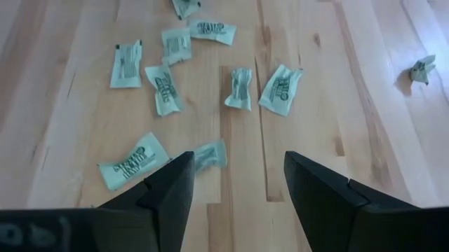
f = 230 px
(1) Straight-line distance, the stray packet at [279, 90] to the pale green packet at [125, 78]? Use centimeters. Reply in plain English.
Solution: Looks like 17.4cm.
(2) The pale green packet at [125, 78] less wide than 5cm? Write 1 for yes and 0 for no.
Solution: 1
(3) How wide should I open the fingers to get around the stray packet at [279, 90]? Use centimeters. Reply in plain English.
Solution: About 3.3cm across.
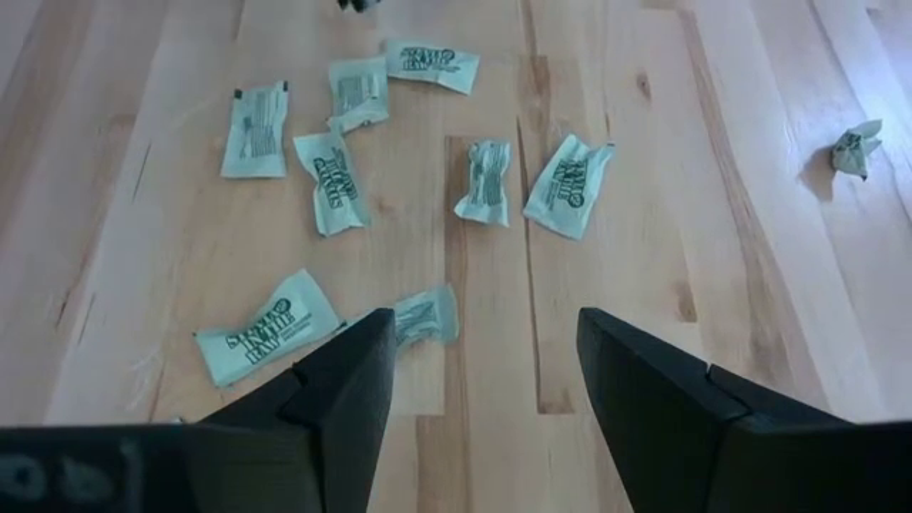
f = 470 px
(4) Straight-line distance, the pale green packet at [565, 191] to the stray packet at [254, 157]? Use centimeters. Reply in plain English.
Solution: Looks like 17.2cm.
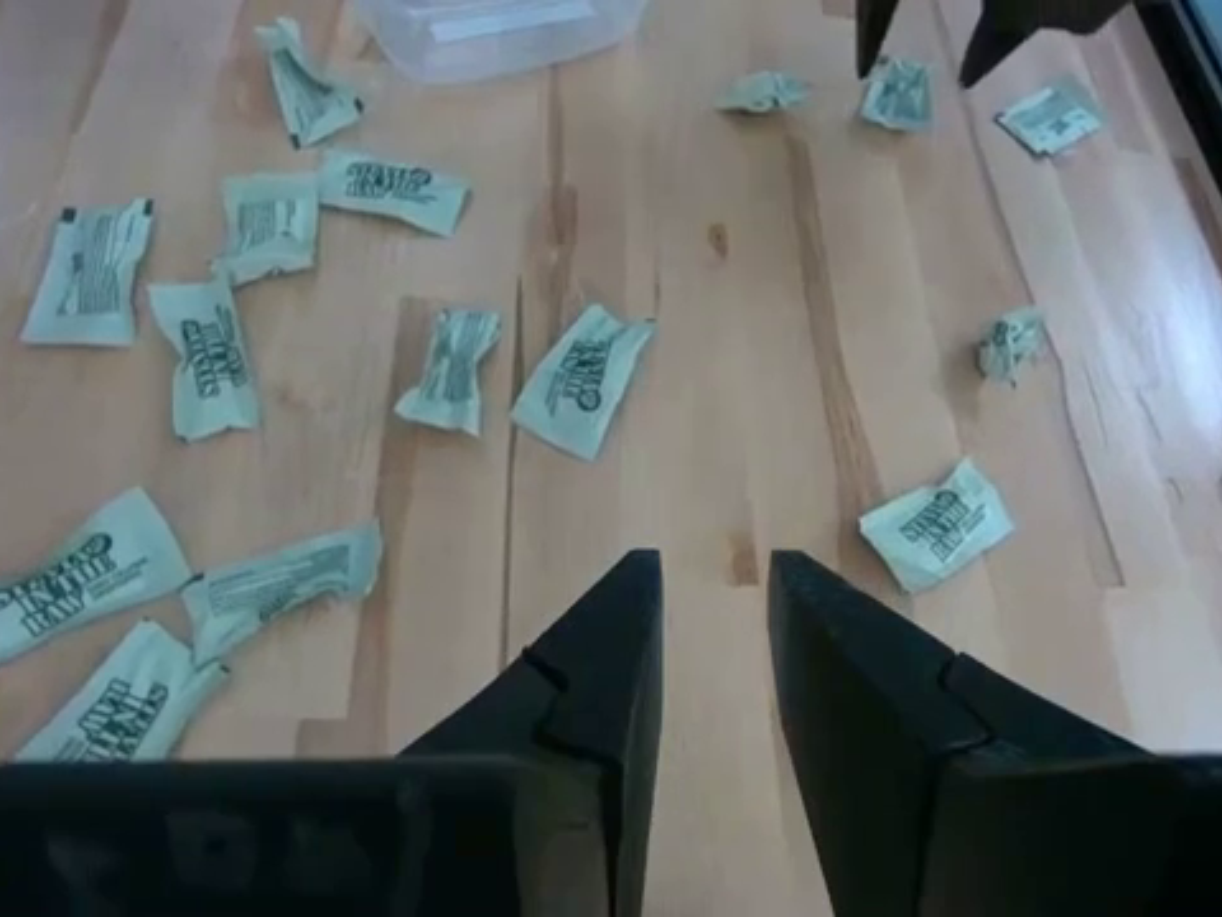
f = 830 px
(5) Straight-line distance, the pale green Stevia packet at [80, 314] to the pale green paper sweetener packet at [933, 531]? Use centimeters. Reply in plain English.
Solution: Looks like 31.1cm.
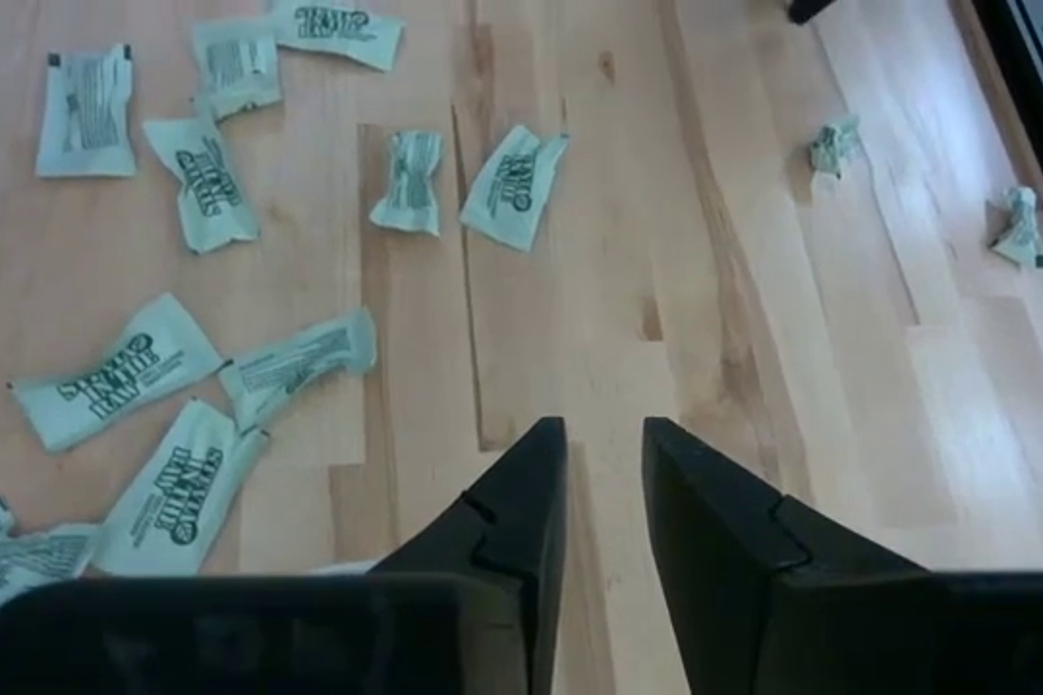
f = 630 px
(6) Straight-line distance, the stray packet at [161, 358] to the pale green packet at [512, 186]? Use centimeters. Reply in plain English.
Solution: Looks like 15.9cm.
